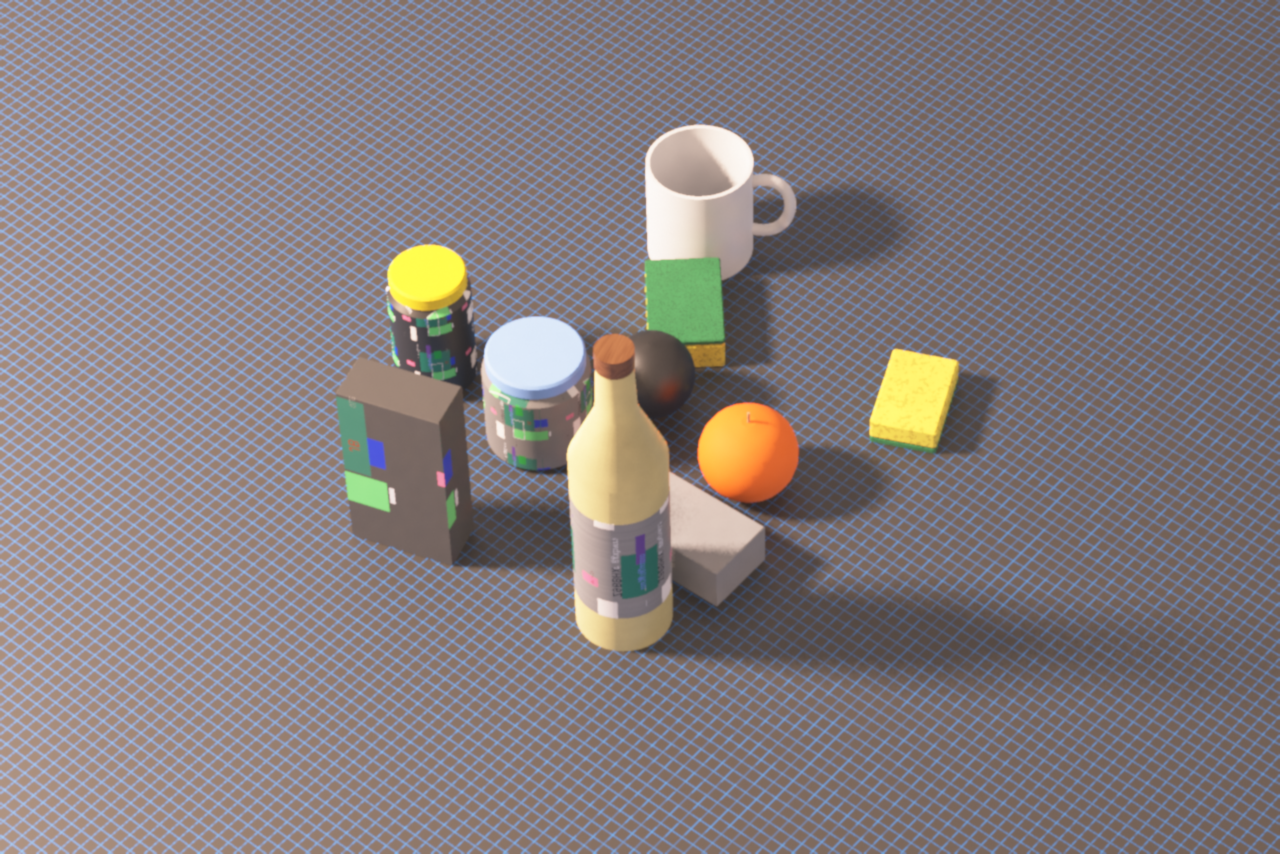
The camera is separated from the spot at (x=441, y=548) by 9.5 feet.
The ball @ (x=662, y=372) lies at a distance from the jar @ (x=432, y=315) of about 0.6 feet.
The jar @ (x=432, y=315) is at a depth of 9.7 feet.
